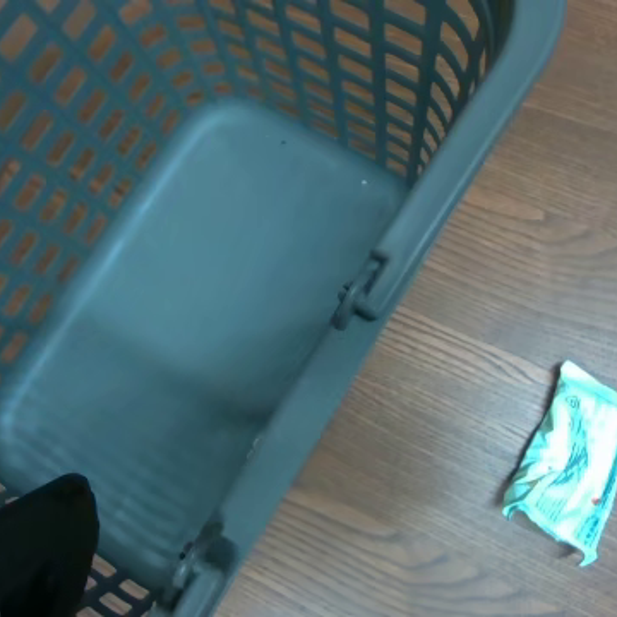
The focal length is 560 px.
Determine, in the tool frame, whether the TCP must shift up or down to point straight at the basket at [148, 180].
down

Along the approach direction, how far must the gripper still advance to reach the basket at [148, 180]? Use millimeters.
396

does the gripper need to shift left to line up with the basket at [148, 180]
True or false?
true

